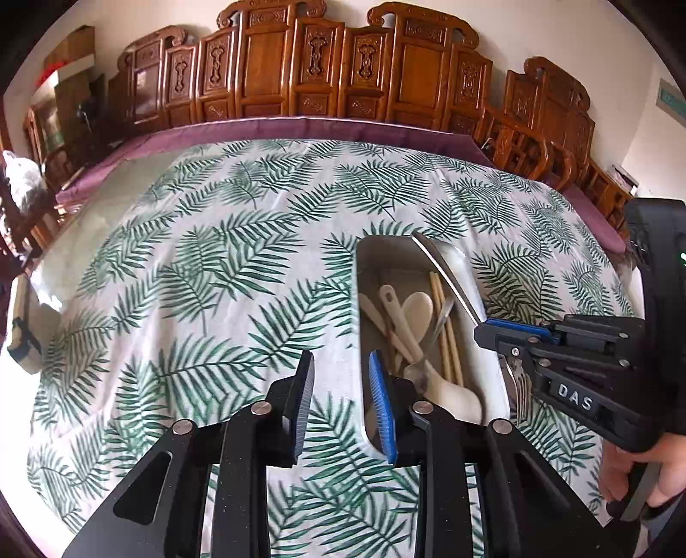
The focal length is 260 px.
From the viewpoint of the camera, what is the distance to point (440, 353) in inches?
9.78

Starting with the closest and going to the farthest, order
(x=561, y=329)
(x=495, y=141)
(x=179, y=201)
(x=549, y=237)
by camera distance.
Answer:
(x=561, y=329)
(x=179, y=201)
(x=549, y=237)
(x=495, y=141)

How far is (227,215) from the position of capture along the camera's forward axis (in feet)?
1.159

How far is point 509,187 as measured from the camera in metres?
0.503

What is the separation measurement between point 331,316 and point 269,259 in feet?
0.350

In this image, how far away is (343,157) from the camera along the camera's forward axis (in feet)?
1.583

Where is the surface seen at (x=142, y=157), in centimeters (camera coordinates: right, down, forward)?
(-56.7, -38.1, 51.1)

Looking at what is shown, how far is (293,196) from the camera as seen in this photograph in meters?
0.388

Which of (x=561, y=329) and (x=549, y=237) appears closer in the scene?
(x=561, y=329)

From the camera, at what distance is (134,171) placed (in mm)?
461

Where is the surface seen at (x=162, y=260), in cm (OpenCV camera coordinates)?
(-24.1, -4.3, 29.3)

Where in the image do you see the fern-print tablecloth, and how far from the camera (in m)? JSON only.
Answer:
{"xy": [215, 258], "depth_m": 0.303}

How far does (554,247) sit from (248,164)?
0.624 metres

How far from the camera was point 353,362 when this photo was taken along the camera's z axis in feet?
0.783

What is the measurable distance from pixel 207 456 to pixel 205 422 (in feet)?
0.537

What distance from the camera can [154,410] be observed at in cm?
18.5

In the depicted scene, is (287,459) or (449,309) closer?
(287,459)

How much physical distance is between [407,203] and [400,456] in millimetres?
395
